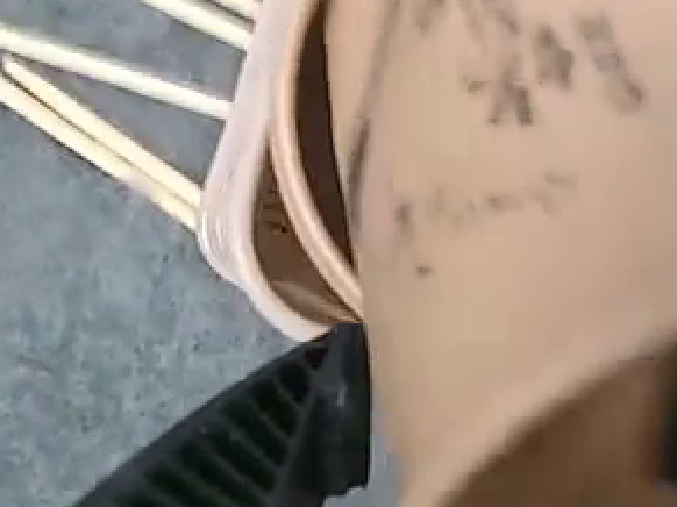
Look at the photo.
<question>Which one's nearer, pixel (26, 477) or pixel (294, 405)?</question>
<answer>Pixel (294, 405)</answer>
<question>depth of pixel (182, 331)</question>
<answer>About 31.0 centimeters</answer>
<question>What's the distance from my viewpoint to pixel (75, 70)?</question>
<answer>About 30.4 centimeters</answer>
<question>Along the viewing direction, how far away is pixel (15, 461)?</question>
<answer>About 30.1 centimeters</answer>
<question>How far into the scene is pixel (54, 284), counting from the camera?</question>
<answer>About 30.4 centimeters</answer>
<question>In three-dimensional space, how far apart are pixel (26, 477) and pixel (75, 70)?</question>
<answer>About 11.3 centimeters</answer>
